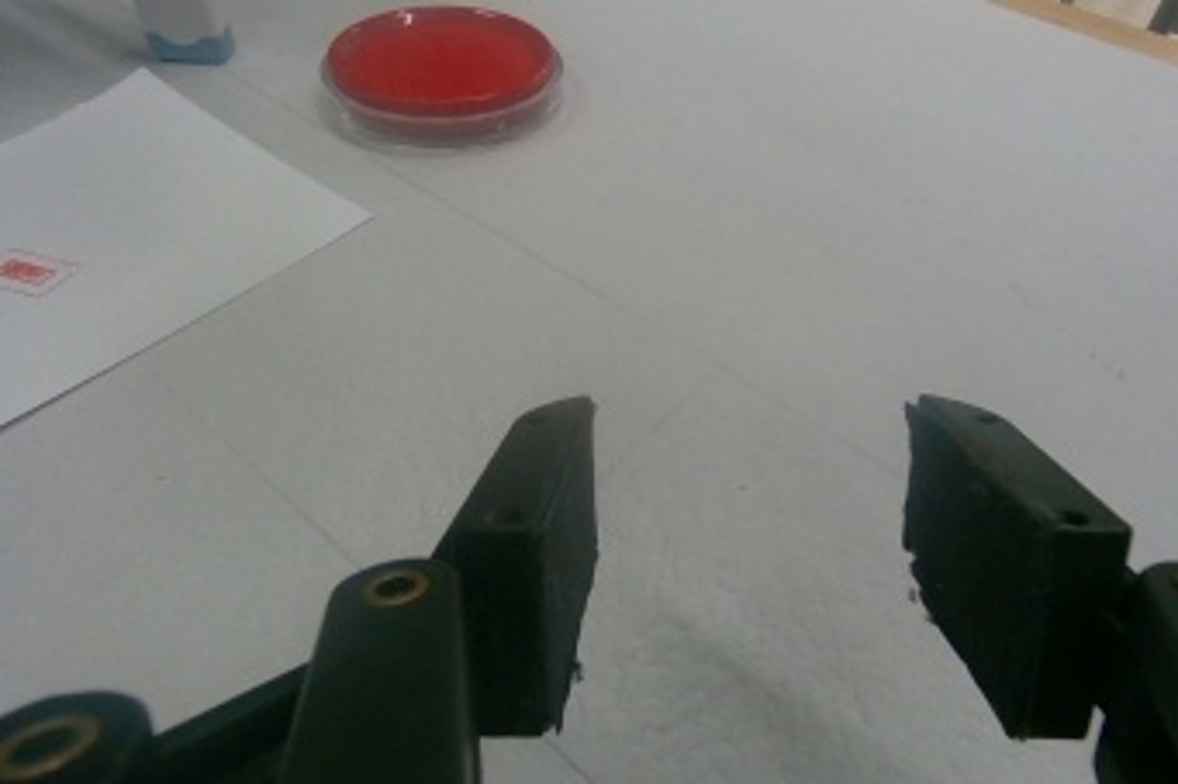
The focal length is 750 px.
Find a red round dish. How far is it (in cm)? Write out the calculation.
Position in the image: (437, 70)
Endpoints: (323, 72), (557, 72)
Apparent size = 557 - 323 = 234 px
Physical size ≈ 7.5 cm
Depth = focal length × physical size / apparent size = 750 × 7.5 / 234 = 24.0 cm
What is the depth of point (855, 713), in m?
0.13
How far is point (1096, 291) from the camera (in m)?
0.22
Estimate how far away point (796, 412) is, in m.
0.18
